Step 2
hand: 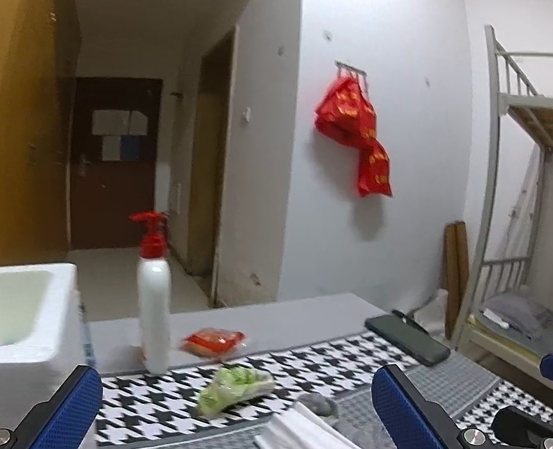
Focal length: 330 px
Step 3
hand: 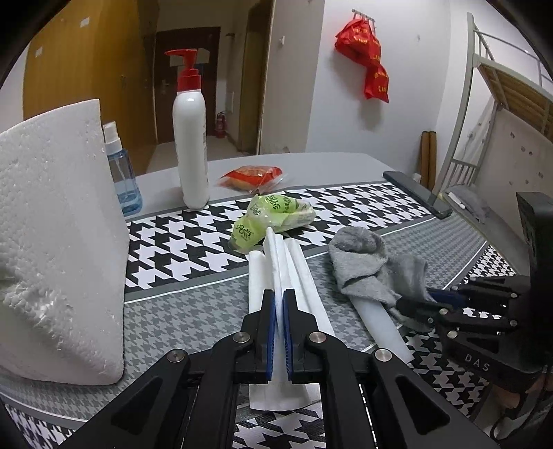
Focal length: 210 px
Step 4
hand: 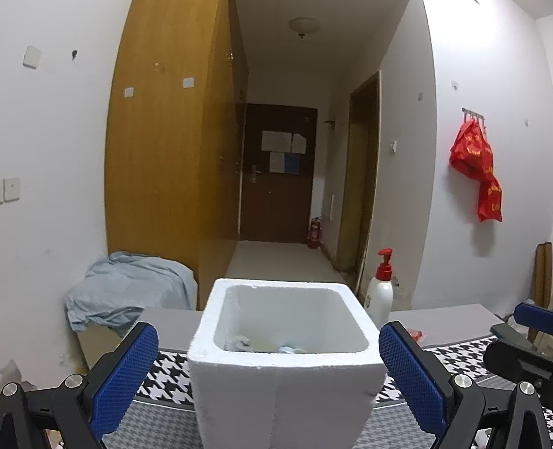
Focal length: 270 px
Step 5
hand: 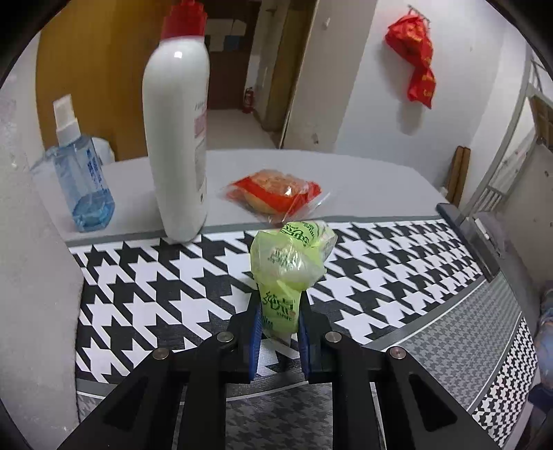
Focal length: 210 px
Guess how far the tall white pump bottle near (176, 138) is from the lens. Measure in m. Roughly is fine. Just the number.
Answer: 0.1
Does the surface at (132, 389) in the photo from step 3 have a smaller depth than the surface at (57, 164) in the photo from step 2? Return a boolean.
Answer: true
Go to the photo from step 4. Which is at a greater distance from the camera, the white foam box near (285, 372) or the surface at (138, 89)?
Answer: surface at (138, 89)
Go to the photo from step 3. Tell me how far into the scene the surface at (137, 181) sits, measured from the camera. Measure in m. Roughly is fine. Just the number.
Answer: 0.3
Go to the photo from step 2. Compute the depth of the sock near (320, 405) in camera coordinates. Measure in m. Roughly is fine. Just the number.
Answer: 0.3
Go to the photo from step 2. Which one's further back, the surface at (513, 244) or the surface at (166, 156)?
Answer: surface at (166, 156)
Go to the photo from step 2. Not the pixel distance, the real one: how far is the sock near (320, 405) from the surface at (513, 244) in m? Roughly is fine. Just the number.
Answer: 2.3
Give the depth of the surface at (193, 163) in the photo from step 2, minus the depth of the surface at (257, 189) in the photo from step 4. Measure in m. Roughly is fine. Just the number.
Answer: -1.1
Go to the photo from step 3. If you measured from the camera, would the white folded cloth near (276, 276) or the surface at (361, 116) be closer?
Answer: white folded cloth near (276, 276)
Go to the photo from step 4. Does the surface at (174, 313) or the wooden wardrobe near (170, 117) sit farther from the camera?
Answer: wooden wardrobe near (170, 117)
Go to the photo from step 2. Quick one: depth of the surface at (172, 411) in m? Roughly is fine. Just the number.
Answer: 0.3
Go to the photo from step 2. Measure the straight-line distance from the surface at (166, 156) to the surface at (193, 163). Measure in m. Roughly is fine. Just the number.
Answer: 1.1
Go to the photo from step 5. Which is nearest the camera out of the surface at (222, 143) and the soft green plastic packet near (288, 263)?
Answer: soft green plastic packet near (288, 263)
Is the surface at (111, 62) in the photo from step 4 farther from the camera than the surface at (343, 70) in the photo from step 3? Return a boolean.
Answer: true
